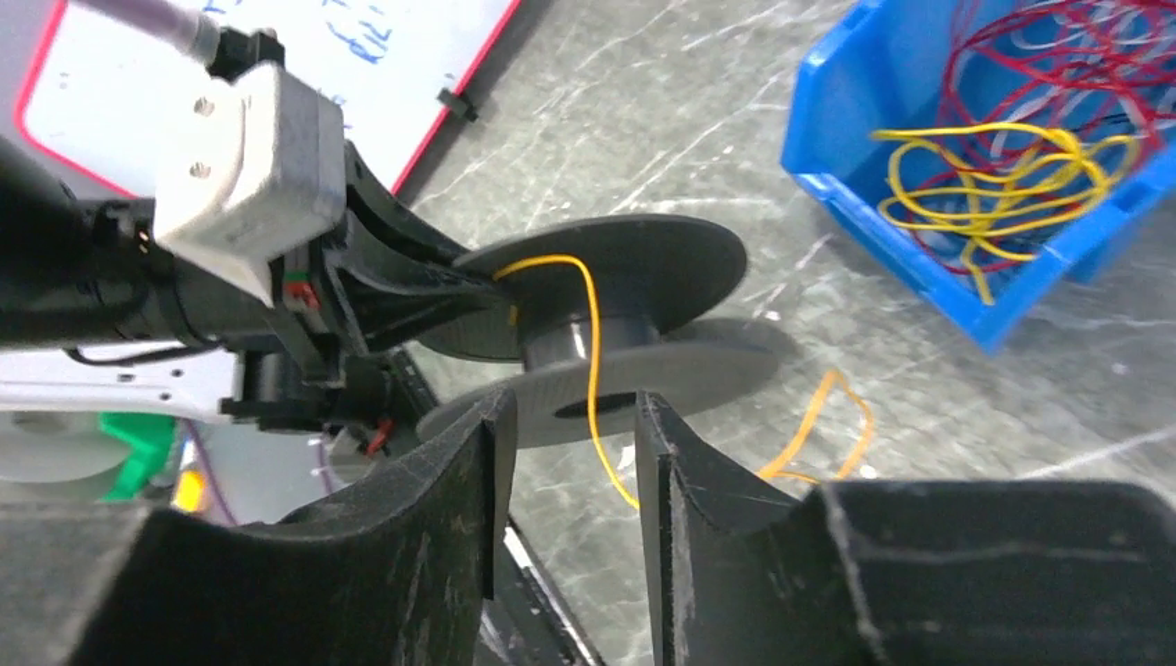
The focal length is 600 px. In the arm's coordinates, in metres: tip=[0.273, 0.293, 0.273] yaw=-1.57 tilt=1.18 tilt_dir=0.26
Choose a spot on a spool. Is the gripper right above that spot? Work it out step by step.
Spool: pixel (663, 260)
Going straight down, the gripper lands at: (826, 446)
Error right in the image ≈ -0.042 m
Error up in the image ≈ 0.087 m
Image right, in the arm's axes = (cos(yaw), sin(yaw)) = (cos(-1.57), sin(-1.57)) = (0.001, -1.000)
Image up, in the arm's axes = (-sin(yaw), cos(yaw)) = (1.000, 0.001)
Move = error right · image right + error up · image up = -0.042 · (0.001, -1.000) + 0.087 · (1.000, 0.001) = (0.087, 0.042) m
Target = tip + move = (0.273, 0.293) + (0.087, 0.042) = (0.360, 0.335) m
Length of the move = √(0.087² + 0.042²) = 0.097 m
Lined up (within 0.02 m)? 0.097 ≥ 0.02, so no
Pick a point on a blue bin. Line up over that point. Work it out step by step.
Blue bin: pixel (871, 70)
Going straight down, the gripper lands at: (826, 446)
Error right in the image ≈ 0.057 m
Error up in the image ≈ 0.188 m
Image right, in the arm's axes = (cos(yaw), sin(yaw)) = (cos(-1.57), sin(-1.57)) = (0.001, -1.000)
Image up, in the arm's axes = (-sin(yaw), cos(yaw)) = (1.000, 0.001)
Move = error right · image right + error up · image up = 0.057 · (0.001, -1.000) + 0.188 · (1.000, 0.001) = (0.188, -0.057) m
Target = tip + move = (0.273, 0.293) + (0.188, -0.057) = (0.461, 0.236) m
Length of the move = √(0.188² + (-0.057)²) = 0.196 m
Lined up already (within 0.02 m)? 0.196 ≥ 0.02, so no
